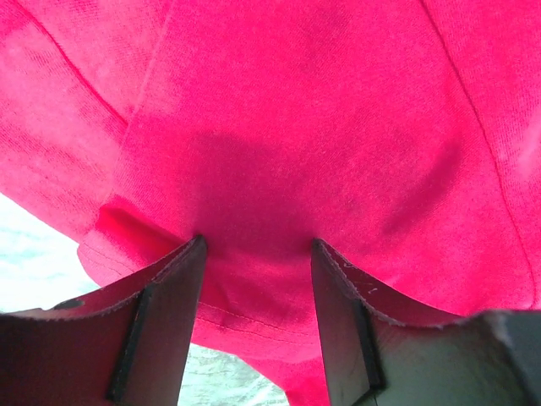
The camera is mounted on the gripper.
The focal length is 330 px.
What's the z-distance of pixel (x=514, y=145) from the camera? (Unit: cm) Leave out the unit.
Answer:
12.6
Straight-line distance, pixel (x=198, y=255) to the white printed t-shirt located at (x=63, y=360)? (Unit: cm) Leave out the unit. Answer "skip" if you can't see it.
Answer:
skip
